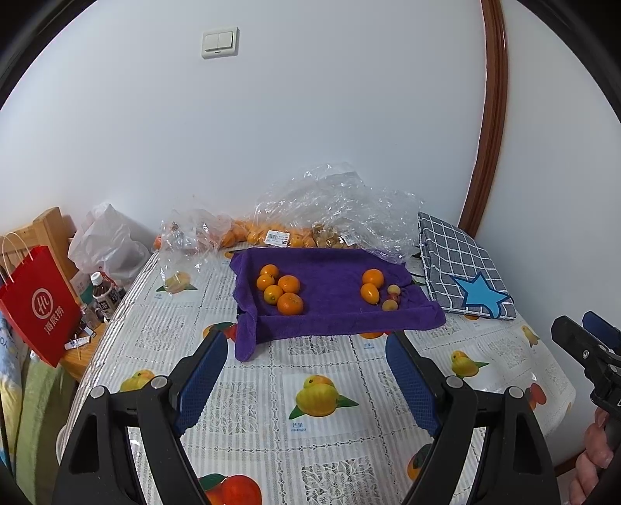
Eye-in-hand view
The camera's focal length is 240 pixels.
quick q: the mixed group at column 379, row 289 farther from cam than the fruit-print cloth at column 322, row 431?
Yes
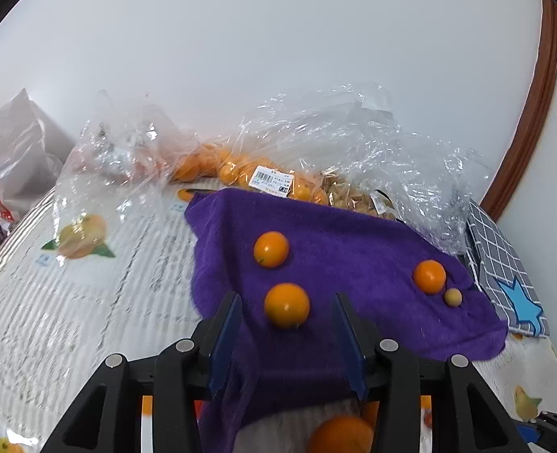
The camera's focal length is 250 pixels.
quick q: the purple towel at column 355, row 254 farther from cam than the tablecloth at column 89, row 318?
Yes
